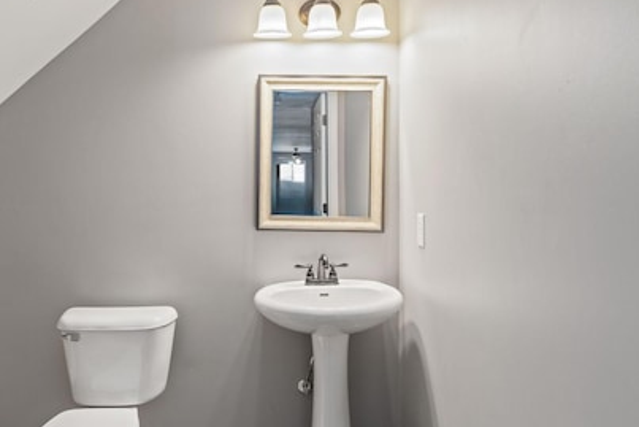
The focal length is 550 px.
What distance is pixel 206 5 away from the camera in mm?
2353

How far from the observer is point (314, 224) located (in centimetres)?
244

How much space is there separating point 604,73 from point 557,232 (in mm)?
308

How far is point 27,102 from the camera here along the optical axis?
228cm

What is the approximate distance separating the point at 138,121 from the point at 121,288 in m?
0.74

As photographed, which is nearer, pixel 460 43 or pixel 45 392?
pixel 460 43

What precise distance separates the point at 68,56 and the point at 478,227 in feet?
6.08

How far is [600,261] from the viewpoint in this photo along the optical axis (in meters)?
0.95

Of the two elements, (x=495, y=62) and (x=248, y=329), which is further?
(x=248, y=329)

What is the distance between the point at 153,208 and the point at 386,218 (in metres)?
1.03

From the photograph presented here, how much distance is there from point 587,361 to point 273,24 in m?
1.76

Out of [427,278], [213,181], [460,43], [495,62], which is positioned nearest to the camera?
[495,62]

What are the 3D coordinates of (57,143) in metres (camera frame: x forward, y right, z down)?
(2.31, -1.16, -0.31)

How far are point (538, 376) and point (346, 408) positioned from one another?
121 centimetres

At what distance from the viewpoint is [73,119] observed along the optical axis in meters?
2.31

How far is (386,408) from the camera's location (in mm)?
2514

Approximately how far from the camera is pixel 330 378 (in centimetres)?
220

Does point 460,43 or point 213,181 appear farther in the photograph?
point 213,181

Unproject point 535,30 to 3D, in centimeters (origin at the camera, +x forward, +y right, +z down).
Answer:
(116, 44, -37)

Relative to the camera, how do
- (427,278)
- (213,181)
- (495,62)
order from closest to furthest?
(495,62) < (427,278) < (213,181)

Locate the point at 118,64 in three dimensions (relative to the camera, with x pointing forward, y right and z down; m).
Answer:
(2.32, -0.89, -0.66)

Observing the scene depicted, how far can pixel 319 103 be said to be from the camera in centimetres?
244

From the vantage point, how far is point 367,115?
246 cm
